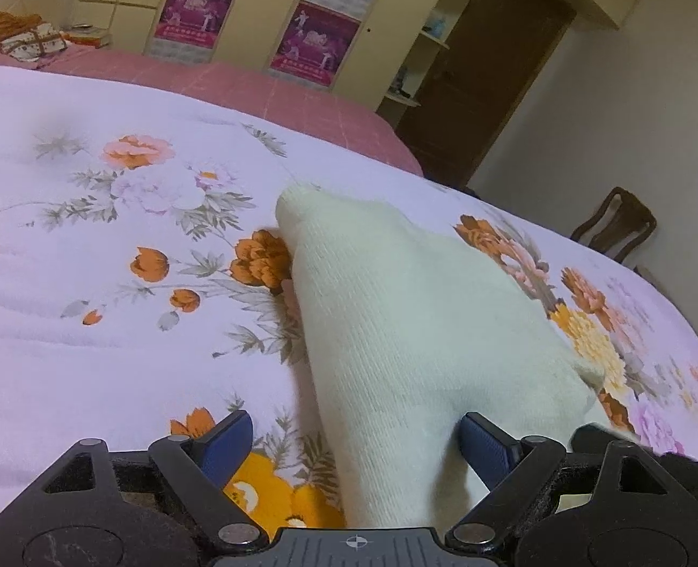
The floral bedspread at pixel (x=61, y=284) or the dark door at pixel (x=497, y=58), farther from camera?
The dark door
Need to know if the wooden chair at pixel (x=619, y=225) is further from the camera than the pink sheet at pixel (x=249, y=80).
Yep
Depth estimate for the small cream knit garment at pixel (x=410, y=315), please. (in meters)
Approximately 0.15 m
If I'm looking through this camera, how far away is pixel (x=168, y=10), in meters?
Approximately 1.74 m
